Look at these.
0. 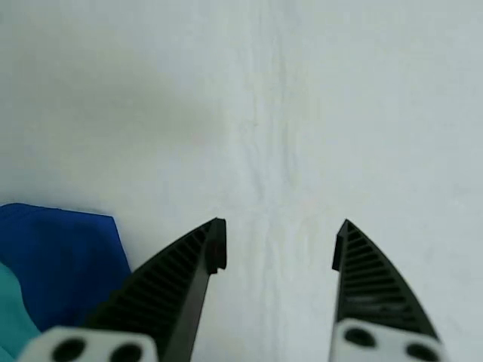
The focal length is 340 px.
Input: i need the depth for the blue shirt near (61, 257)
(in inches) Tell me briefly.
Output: Roughly 8.3 inches from the viewpoint.
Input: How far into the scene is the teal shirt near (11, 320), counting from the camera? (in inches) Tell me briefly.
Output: Estimated at 7.5 inches.
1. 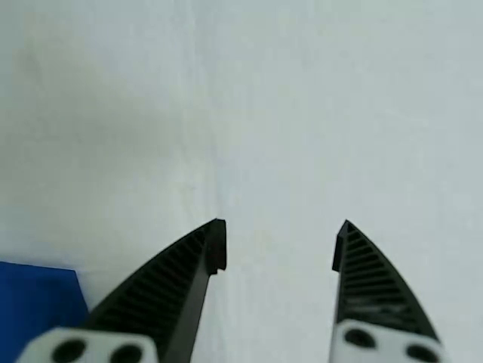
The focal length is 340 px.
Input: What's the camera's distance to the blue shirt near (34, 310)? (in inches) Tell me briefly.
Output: 9.4 inches or so.
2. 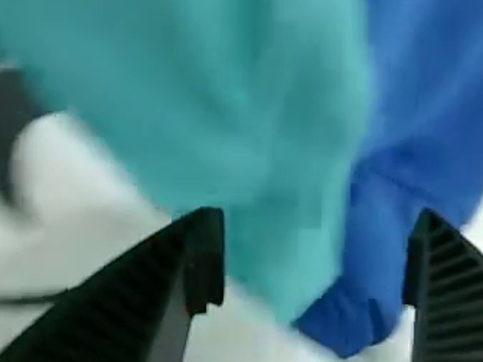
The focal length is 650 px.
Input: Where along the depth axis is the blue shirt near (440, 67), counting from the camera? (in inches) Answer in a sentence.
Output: Its depth is about 6.6 inches.
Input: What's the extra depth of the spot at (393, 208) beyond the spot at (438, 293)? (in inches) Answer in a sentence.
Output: I'd say 2.9 inches.
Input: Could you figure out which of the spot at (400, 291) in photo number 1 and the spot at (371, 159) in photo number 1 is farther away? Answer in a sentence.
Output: The spot at (371, 159) in photo number 1 is further away.
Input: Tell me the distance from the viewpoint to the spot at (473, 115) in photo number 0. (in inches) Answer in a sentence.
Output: I'd estimate 7.2 inches.
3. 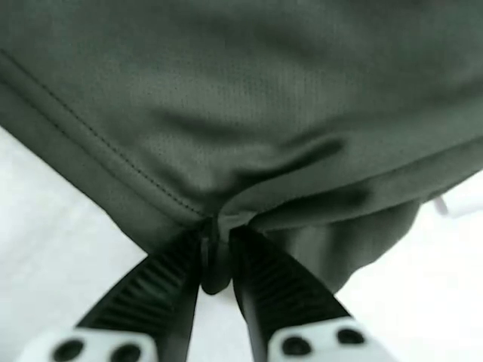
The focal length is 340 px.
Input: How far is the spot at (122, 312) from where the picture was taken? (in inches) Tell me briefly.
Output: About 3.3 inches from the camera.
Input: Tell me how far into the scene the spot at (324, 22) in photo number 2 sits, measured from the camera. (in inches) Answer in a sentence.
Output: Its depth is about 6.1 inches.
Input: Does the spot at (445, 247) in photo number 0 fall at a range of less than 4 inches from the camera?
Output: no
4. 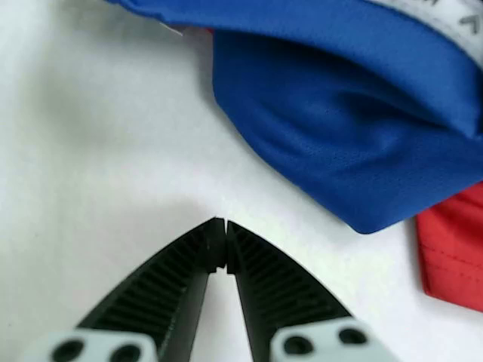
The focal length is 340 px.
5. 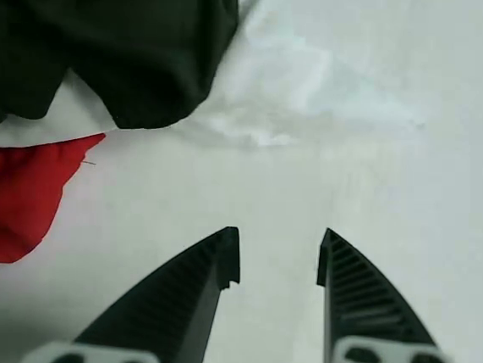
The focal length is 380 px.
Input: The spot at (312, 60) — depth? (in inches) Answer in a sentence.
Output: The spot at (312, 60) sits about 8.4 inches away.
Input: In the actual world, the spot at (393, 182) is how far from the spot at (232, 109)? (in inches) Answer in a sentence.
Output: I'd say 4.2 inches.
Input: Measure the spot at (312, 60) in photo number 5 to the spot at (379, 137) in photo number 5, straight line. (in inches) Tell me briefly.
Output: 2.3 inches or so.
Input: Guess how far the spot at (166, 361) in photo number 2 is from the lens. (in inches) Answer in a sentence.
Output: I'd say 4.2 inches.
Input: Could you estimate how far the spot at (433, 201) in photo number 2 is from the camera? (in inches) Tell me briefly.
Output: Approximately 7.2 inches.
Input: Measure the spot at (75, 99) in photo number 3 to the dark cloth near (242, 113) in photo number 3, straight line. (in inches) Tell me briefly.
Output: Straight line: 2.1 inches.
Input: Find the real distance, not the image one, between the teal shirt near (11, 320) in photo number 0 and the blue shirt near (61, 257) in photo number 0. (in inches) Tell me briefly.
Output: Roughly 1.6 inches.
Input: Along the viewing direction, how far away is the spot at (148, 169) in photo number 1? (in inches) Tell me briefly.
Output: About 9.1 inches from the camera.
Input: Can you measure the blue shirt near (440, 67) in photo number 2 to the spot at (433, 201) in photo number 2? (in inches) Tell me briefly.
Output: ~1.5 inches
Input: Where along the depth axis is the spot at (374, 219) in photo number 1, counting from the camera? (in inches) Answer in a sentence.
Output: It's 8.7 inches away.
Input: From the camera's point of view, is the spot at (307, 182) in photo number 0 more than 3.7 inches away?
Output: yes
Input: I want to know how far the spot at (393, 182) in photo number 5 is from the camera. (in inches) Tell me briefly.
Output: Roughly 8.9 inches from the viewpoint.
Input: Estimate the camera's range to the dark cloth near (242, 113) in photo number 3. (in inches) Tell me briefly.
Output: Somewhere near 4.3 inches.
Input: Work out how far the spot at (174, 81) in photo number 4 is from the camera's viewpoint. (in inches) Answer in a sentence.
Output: The spot at (174, 81) in photo number 4 sits about 7.2 inches away.
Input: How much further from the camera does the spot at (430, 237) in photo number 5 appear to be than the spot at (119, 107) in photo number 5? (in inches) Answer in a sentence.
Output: The spot at (430, 237) in photo number 5 sits 1.4 inches further back.
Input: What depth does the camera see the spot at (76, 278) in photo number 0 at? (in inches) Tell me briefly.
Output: 8.4 inches, roughly.
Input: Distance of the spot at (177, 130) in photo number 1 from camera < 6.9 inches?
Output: no
